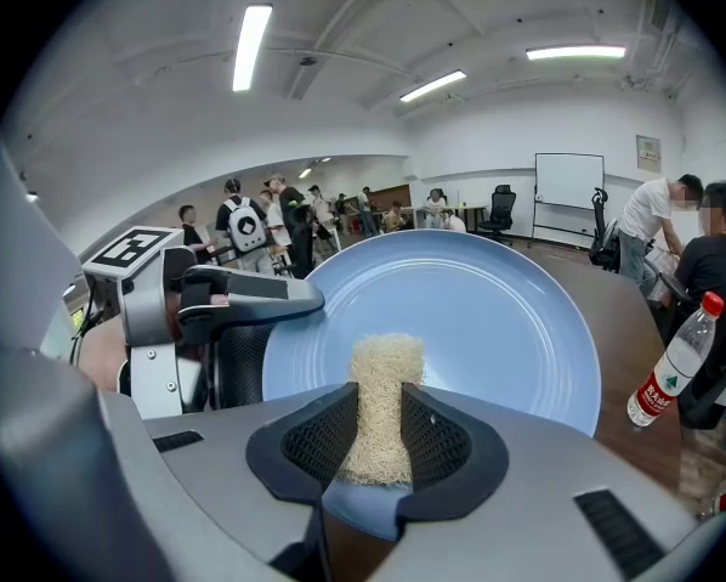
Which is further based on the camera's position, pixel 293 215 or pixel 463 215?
pixel 463 215

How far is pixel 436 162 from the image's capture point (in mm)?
3627

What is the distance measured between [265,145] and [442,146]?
3.630 metres

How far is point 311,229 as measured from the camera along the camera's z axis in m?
1.519

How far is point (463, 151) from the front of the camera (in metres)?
3.000

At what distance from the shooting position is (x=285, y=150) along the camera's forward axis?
260.8 cm

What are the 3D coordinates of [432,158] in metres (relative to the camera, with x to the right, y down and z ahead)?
(1.608, -3.205, 3.648)

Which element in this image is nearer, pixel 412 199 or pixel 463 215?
pixel 463 215

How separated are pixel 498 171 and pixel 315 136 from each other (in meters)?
3.560

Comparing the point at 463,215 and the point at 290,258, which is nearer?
the point at 290,258

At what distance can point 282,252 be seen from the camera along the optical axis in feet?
7.300

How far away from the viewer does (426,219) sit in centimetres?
393.7

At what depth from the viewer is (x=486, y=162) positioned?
8.982 feet

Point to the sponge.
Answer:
(379, 400)

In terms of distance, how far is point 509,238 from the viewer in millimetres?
2829

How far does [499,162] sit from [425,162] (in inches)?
72.58

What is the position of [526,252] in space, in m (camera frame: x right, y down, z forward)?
(2.637, -0.655, 2.285)

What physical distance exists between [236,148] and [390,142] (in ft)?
10.634

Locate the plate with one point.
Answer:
(493, 314)
